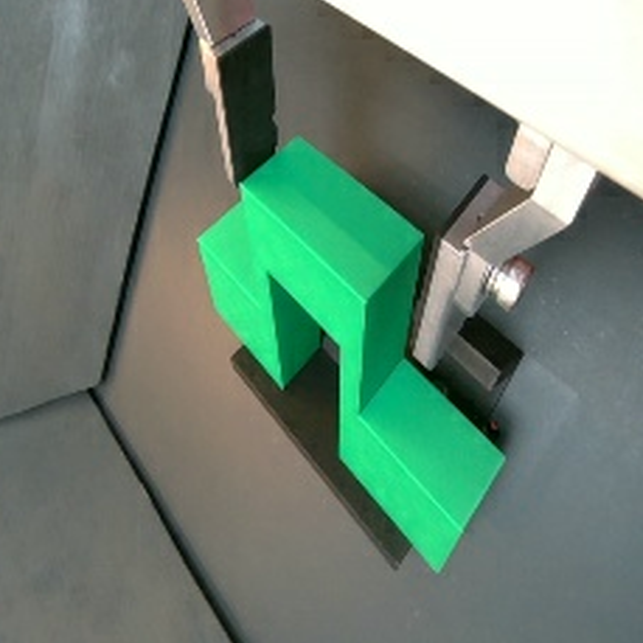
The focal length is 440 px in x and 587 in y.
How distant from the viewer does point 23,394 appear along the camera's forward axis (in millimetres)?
375

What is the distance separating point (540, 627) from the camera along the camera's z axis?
0.198 meters

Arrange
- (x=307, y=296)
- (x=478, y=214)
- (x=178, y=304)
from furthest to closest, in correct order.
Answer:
(x=178, y=304), (x=307, y=296), (x=478, y=214)

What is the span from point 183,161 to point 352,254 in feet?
0.713

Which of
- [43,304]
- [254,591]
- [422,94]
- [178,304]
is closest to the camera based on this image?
[422,94]

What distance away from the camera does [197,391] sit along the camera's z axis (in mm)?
320

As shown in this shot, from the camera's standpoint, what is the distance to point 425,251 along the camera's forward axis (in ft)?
0.725

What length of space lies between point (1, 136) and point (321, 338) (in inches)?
10.41

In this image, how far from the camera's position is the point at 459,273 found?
109mm

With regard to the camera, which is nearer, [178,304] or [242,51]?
[242,51]

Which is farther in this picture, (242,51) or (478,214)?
(242,51)

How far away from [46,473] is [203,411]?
0.536 ft

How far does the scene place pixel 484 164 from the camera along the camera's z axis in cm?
20.4

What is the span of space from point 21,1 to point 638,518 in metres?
0.408

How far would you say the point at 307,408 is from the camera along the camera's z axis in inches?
9.10

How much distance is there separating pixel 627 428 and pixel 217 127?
0.859 feet

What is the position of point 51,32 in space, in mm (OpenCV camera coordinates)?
(-184, -148, 293)

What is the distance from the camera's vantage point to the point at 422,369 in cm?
21.7

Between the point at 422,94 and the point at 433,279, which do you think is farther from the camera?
the point at 422,94

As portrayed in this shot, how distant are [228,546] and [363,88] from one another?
243mm

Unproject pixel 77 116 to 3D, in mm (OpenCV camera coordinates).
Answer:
(-177, -111, 311)

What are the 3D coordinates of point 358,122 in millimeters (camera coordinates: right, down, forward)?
(20, -81, 239)

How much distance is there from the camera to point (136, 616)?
31.1 cm
